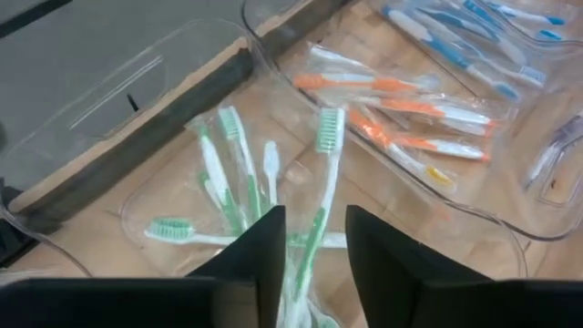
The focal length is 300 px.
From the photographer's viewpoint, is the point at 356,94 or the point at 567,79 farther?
the point at 567,79

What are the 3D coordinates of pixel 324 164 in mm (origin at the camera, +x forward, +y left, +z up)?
(276, -29, 2)

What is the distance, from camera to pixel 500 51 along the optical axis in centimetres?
34.1

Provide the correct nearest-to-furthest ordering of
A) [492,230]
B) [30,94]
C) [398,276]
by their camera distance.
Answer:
[398,276] → [492,230] → [30,94]

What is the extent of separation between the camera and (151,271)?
0.769 ft

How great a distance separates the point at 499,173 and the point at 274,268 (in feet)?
1.001

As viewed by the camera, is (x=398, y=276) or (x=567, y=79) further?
(x=567, y=79)

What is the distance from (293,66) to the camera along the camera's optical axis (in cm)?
31.3

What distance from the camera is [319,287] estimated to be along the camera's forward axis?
0.785ft

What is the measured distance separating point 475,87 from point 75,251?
16.64 inches

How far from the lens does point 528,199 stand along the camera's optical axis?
0.286 m

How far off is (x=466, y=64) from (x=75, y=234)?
42.8 cm

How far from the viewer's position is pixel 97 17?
4.608 feet

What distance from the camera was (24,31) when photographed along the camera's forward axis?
1347 millimetres

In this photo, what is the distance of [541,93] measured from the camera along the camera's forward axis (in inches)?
13.14

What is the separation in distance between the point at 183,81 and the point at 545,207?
371 millimetres

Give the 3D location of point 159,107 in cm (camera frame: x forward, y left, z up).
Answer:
(26.8, 12.2, 5.5)

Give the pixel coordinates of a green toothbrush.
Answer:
(332, 174)
